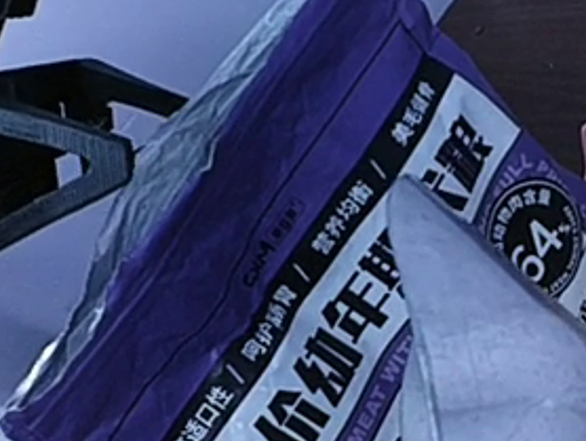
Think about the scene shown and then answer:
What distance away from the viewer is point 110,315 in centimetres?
25.6

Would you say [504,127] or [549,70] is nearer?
[504,127]

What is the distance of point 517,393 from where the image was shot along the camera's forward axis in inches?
3.78

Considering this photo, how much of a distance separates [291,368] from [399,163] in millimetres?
95

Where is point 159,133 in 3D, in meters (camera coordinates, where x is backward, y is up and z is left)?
(-0.288, 0.034, 0.055)

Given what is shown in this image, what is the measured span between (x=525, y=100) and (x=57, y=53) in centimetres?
48.4

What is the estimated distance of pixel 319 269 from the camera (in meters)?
0.294

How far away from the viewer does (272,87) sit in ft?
0.894

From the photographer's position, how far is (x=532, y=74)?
669 mm

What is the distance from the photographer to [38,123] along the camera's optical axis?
23.8 centimetres

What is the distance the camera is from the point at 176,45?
780 mm

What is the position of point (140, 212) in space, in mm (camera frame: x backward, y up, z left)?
(-270, 3, 58)

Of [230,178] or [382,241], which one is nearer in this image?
[230,178]

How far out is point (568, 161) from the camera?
567 mm

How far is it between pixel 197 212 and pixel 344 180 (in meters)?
0.065

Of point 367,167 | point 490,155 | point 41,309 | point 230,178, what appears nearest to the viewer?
point 230,178

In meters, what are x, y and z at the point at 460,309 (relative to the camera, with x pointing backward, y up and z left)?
(-0.108, -0.014, -0.026)

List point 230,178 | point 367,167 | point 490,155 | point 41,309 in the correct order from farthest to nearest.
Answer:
1. point 41,309
2. point 490,155
3. point 367,167
4. point 230,178

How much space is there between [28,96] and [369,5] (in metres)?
0.156

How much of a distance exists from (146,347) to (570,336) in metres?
0.193

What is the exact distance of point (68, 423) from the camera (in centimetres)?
26.4

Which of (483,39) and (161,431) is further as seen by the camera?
(483,39)

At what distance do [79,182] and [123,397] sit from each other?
86 millimetres
